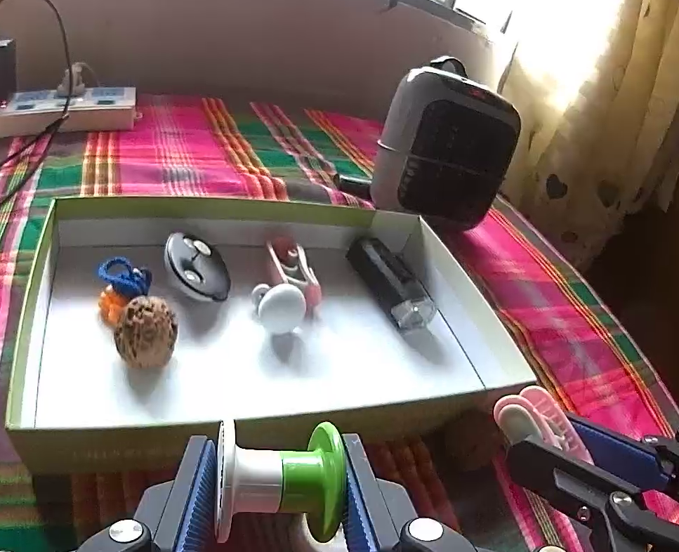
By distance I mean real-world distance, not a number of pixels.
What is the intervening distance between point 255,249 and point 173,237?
0.211 ft

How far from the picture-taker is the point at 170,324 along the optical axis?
0.576ft

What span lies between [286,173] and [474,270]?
0.184m

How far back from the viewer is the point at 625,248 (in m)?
0.933

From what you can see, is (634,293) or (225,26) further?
(634,293)

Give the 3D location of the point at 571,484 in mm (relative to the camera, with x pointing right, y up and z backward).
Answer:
(79, -63, -115)

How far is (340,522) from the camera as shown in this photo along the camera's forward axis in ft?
0.315

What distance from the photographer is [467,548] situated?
6.9cm

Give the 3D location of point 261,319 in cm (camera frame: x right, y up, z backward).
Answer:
(-3.8, -2.1, -21.0)

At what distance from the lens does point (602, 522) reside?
0.097m

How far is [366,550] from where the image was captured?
71mm

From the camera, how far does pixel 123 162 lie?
0.313 metres

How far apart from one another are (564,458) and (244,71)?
1.973 ft

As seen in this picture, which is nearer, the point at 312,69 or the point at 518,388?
the point at 518,388

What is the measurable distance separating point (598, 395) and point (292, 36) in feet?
1.885

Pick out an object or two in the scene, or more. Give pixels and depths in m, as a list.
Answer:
- power strip (38,110): 0.316 m
- red clip (293,268): 0.248 m
- shallow green-rimmed box (105,447): 0.122 m
- brown ball (145,331): 0.164 m
- white knob (282,305): 0.211 m

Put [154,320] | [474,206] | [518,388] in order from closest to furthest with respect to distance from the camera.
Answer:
1. [154,320]
2. [518,388]
3. [474,206]

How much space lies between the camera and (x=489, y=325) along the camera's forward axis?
0.245 meters
